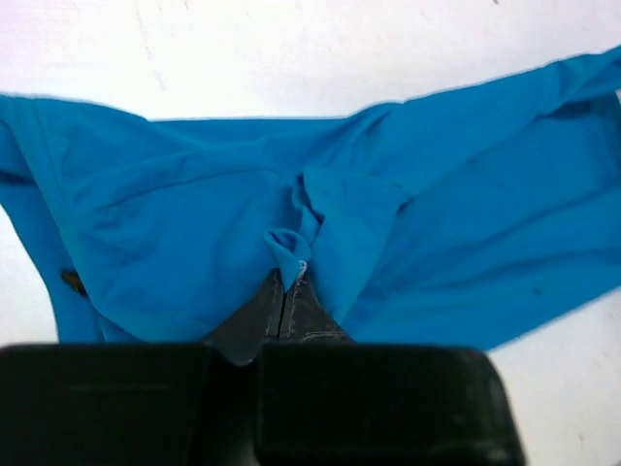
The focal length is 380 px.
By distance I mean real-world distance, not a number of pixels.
Prompt: How far is it from pixel (322, 74) over to pixel (426, 192)? A rough figure will do.
Response: Just about 5 in.

Prompt: How far is it from pixel (348, 239) over to pixel (567, 175)? A rough figure will do.
Response: Just about 11 in.

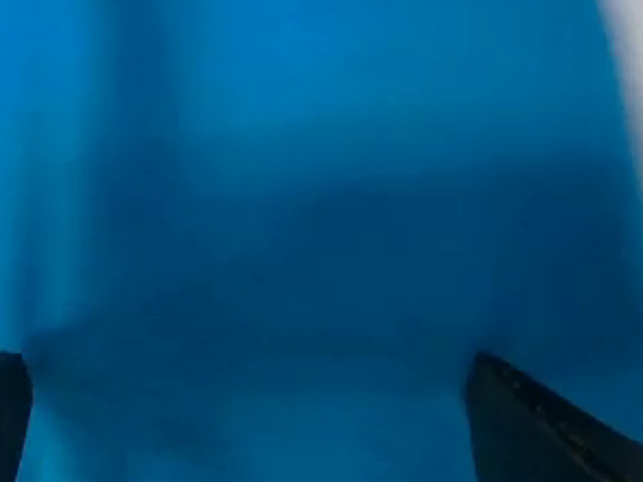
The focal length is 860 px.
Prompt: How far is it from pixel (589, 221) over to pixel (301, 129)? A rough figure will do.
Response: Just about 2 in.

Prompt: How far is it from pixel (460, 339) over to pixel (66, 129)? A rough figure will do.
Response: Just about 3 in.

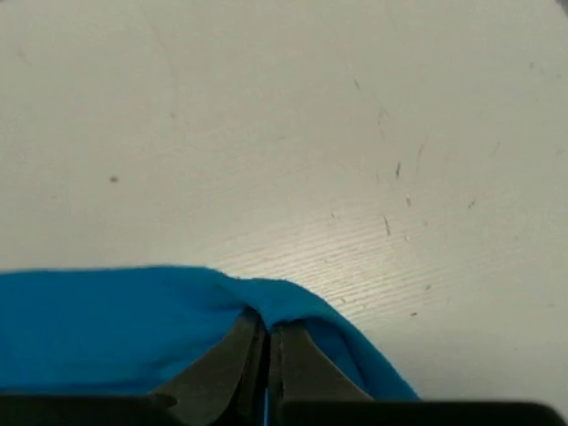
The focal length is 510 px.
Prompt: How far is it from pixel (371, 83) over to pixel (508, 261)? A rough figure will do.
Response: Just about 7 in.

Prompt: How far is it from pixel (450, 413) over to pixel (546, 367)? A rough figure will do.
Response: Just about 14 in.

